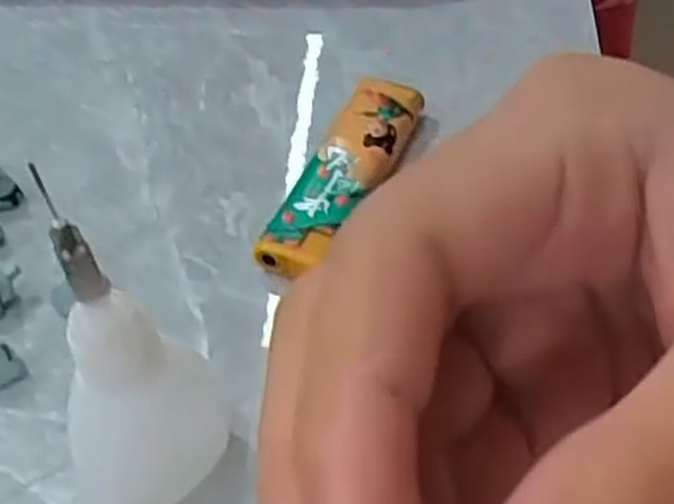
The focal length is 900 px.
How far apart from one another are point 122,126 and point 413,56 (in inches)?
3.97

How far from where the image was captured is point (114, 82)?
1.006ft

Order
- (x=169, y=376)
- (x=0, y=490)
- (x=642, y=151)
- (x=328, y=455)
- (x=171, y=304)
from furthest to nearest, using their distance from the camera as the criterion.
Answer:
(x=171, y=304) → (x=0, y=490) → (x=169, y=376) → (x=642, y=151) → (x=328, y=455)

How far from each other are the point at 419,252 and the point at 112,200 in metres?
0.186

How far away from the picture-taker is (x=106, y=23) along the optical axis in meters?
0.328

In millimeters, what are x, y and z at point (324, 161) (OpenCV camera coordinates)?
(-4, -27, 265)

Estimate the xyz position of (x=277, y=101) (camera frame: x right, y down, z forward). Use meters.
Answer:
(-0.019, -0.049, 0.297)

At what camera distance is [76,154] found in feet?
0.932

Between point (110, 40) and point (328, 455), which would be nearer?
point (328, 455)

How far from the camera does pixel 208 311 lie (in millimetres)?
244

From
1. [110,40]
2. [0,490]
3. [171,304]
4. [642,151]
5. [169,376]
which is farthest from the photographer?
[110,40]

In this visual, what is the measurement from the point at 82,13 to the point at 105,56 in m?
0.027

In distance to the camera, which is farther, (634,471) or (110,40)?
(110,40)

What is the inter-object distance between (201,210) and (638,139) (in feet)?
0.572

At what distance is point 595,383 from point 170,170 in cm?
17.8

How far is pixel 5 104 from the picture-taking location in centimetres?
29.9

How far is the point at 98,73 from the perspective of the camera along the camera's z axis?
1.016 feet

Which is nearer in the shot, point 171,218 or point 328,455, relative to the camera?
point 328,455

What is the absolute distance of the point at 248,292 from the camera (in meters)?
0.249

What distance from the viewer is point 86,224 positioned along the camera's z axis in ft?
0.871

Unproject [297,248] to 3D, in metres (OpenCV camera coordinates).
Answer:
(-0.010, -0.001, 0.243)

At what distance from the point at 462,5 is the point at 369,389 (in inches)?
10.24

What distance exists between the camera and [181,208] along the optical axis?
0.887 ft
